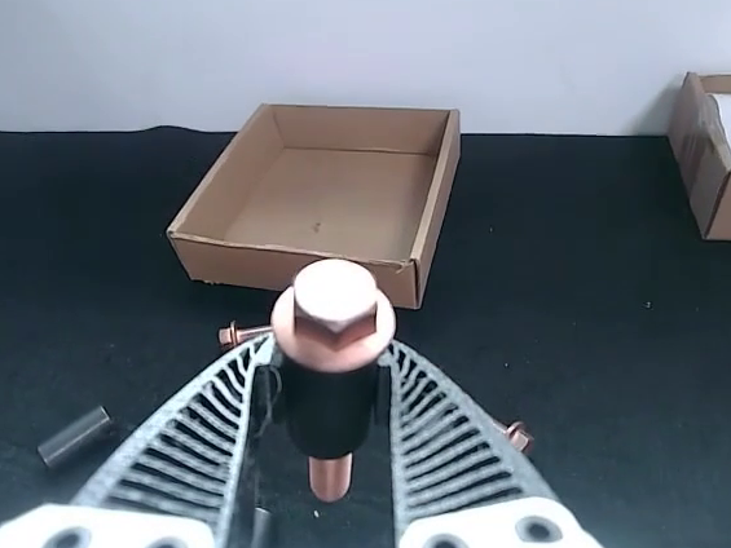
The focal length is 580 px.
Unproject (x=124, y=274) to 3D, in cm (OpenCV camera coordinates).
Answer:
(-16.2, 0.0, 39.3)

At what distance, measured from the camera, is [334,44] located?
439 mm

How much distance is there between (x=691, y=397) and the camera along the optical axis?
0.283 metres

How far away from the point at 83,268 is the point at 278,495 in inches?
9.02

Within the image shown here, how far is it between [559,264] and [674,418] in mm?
110

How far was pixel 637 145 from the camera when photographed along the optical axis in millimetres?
430

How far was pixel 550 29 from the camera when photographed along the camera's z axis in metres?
0.406

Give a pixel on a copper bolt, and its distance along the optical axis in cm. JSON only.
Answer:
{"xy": [333, 305], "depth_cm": 11.4}

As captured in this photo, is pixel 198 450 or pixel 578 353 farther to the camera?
pixel 578 353

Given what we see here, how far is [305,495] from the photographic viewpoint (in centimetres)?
26.9

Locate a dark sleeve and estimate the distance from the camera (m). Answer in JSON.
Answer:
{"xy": [325, 405], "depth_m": 0.123}

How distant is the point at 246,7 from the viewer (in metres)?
0.432

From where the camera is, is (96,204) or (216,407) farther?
(96,204)

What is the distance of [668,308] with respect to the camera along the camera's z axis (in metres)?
0.322

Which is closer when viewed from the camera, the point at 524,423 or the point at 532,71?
the point at 524,423

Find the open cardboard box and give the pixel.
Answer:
[308, 256]

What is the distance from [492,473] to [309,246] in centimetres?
30.9

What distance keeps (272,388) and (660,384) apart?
23.7 centimetres

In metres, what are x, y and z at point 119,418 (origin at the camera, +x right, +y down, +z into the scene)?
(-0.130, 0.076, 0.311)

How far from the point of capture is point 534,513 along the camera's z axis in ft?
0.265
